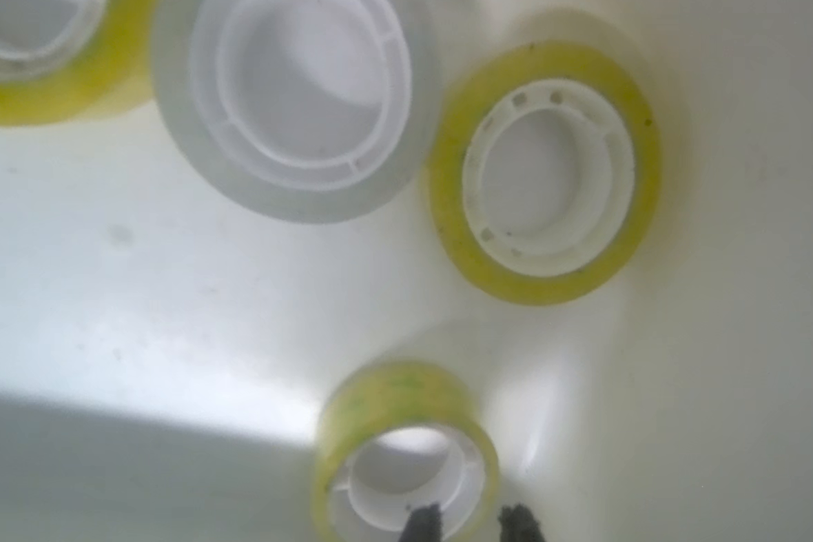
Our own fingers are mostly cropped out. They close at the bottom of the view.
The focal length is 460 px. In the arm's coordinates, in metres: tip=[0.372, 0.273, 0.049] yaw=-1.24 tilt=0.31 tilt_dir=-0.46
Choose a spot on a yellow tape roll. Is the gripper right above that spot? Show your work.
Yellow tape roll: pixel (537, 75)
Spot straight below the gripper: (457, 474)
Offset right in the image ≈ 0.014 m
Offset up in the image ≈ 0.083 m
Image right, in the arm's axes = (cos(yaw), sin(yaw)) = (cos(-1.24), sin(-1.24)) = (0.325, -0.946)
Image up, in the arm's axes = (-sin(yaw), cos(yaw)) = (0.946, 0.325)
Move = offset right × image right + offset up × image up = 0.014 × (0.325, -0.946) + 0.083 × (0.946, 0.325) = (0.083, 0.014) m
Goal = tip + move = (0.372, 0.273) + (0.083, 0.014) = (0.455, 0.287) m
Distance to move = √(0.083² + 0.014²) = 0.084 m
Lined up (within 0.02 m)? 0.084 ≥ 0.02, so no
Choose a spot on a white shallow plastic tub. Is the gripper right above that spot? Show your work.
White shallow plastic tub: pixel (91, 343)
Spot straight below the gripper: (457, 474)
Offset right in the image ≈ -0.077 m
Offset up in the image ≈ 0.033 m
Image right, in the arm's axes = (cos(yaw), sin(yaw)) = (cos(-1.24), sin(-1.24)) = (0.325, -0.946)
Image up, in the arm's axes = (-sin(yaw), cos(yaw)) = (0.946, 0.325)
Move = offset right × image right + offset up × image up = -0.077 × (0.325, -0.946) + 0.033 × (0.946, 0.325) = (0.006, 0.084) m
Goal = tip + move = (0.372, 0.273) + (0.006, 0.084) = (0.378, 0.357) m
Distance to move = √(0.006² + 0.084²) = 0.084 m
Lined up (within 0.02 m)? 0.084 ≥ 0.02, so no
